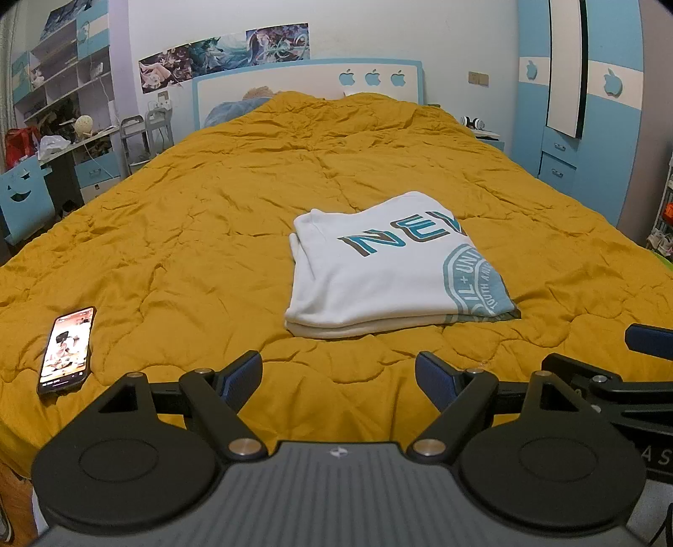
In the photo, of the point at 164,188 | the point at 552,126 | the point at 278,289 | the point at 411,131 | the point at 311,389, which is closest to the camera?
the point at 311,389

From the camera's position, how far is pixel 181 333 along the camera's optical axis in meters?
0.28

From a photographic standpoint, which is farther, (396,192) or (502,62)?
(502,62)

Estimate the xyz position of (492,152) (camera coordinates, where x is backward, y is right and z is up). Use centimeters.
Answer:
(-107.0, 62.1, 51.4)

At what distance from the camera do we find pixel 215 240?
0.51 metres

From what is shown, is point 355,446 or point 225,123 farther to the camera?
point 225,123

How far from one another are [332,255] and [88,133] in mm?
2121

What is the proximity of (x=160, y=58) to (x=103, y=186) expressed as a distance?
99.0 centimetres

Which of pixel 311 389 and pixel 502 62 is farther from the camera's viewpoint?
pixel 502 62

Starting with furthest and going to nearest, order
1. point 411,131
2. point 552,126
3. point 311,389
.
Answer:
point 552,126, point 411,131, point 311,389

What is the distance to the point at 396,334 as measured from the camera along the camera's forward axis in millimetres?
285

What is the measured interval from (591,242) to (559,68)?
1.75 metres

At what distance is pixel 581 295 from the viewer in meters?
0.29

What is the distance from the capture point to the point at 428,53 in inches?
65.74

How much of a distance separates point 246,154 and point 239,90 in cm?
101.2

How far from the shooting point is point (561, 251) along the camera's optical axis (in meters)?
0.39

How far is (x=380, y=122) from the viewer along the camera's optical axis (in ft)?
4.54

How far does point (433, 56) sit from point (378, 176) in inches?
66.39

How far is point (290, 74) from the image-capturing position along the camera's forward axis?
1.70 metres

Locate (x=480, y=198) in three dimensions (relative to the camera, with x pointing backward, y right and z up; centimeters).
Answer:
(-61.4, 31.0, 17.7)

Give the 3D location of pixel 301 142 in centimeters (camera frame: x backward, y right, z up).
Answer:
(-128.4, -15.9, 61.1)

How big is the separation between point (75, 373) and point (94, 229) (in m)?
0.53

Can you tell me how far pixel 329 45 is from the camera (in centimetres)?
163.2
